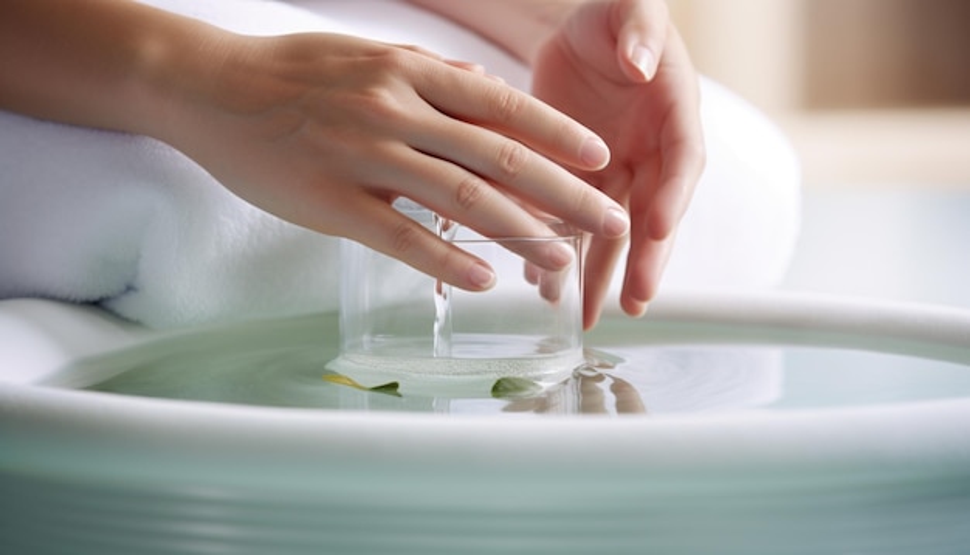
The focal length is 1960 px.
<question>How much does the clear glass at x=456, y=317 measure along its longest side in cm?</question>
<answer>9.2cm.</answer>
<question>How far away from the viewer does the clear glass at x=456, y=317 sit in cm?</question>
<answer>76.6cm.</answer>
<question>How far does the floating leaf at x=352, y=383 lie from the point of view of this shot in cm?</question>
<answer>70.0cm.</answer>
